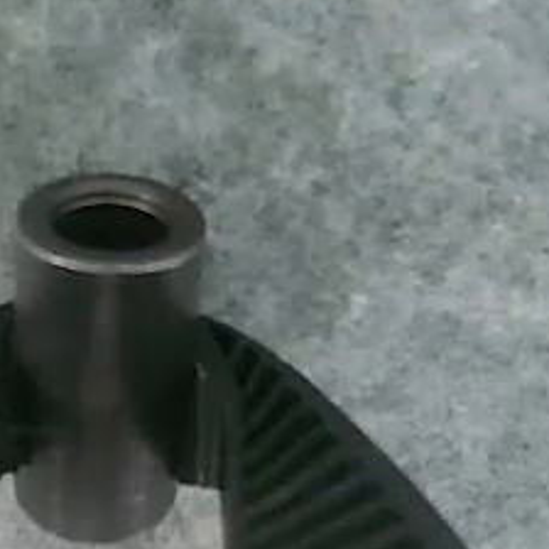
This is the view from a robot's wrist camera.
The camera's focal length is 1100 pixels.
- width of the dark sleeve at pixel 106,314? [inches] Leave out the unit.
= 0.7
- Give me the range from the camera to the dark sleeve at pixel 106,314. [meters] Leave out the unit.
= 0.106
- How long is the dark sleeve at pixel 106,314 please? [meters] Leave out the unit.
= 0.040
